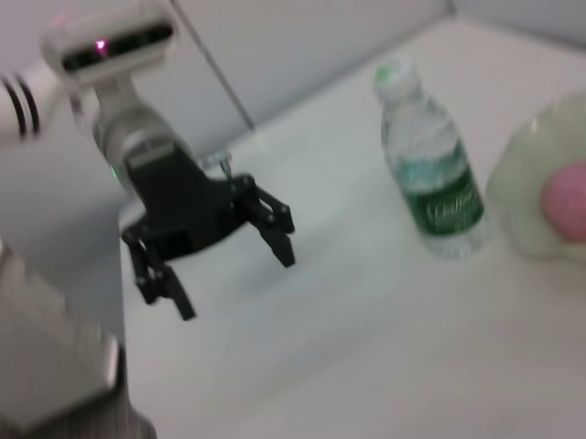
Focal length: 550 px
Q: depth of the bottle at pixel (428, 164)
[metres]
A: about 0.411 metres
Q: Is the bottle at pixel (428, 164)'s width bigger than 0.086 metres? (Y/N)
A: N
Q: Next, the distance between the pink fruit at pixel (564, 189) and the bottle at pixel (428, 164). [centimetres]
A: about 9.7 centimetres
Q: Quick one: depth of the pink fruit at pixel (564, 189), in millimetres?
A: about 400 millimetres
